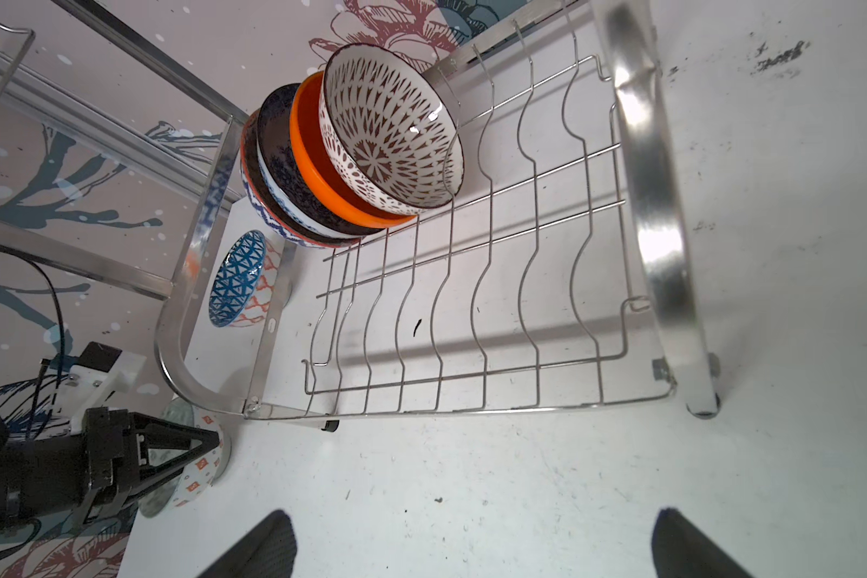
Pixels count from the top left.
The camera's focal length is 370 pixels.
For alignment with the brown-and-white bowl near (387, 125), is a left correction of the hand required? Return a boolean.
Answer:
true
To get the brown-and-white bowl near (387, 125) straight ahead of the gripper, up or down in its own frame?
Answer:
up
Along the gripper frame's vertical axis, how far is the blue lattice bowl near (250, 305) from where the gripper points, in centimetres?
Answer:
down 8.1 centimetres
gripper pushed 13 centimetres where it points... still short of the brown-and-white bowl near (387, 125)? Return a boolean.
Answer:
true
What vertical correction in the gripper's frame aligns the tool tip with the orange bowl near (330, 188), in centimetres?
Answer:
up 5.1 centimetres
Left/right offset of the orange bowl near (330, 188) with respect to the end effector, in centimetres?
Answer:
left 9.3 centimetres
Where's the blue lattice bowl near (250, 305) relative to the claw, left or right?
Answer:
left
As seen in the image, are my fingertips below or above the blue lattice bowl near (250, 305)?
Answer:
below
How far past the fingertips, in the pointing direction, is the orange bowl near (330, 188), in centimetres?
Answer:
19.4 centimetres
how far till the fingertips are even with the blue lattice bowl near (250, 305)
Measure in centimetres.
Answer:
30.8 centimetres
